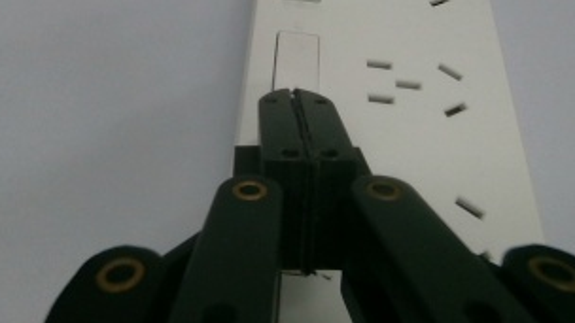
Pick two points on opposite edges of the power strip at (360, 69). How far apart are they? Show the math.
True span ≈ 8.5 cm
Endpoints: (247, 54), (508, 89)
Span in the image = √((508 − 247)² + (89 − 54)²) = 263 px
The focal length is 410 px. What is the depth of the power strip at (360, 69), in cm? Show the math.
Depth = focal length × true span ÷ span in the image = 410 × 8.5 ÷ 263 = 13.3 cm
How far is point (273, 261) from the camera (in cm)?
5.4
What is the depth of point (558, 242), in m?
0.133
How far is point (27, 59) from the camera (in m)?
0.154
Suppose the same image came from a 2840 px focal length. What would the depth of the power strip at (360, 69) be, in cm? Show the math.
Depth = focal length × true span ÷ span in the image = 2840 × 8.5 ÷ 263 = 91.8 cm
